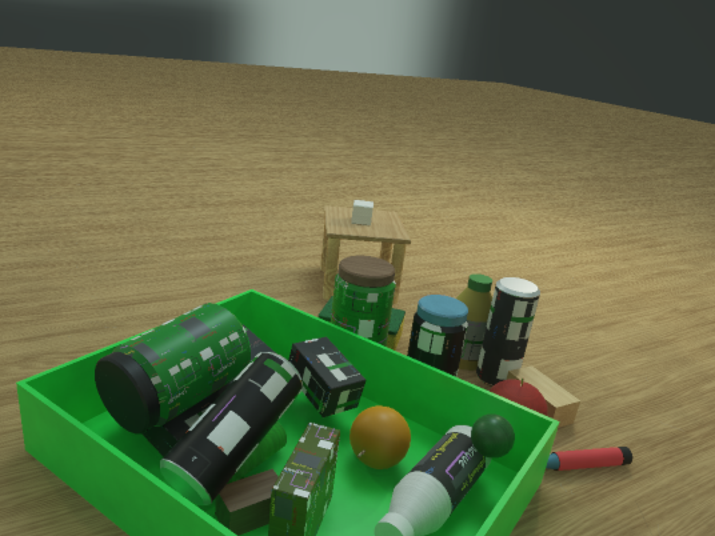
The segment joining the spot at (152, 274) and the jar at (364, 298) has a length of 42.3 centimeters.
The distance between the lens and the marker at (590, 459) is 61.4 centimeters.
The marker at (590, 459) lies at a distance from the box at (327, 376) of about 28.5 centimeters.
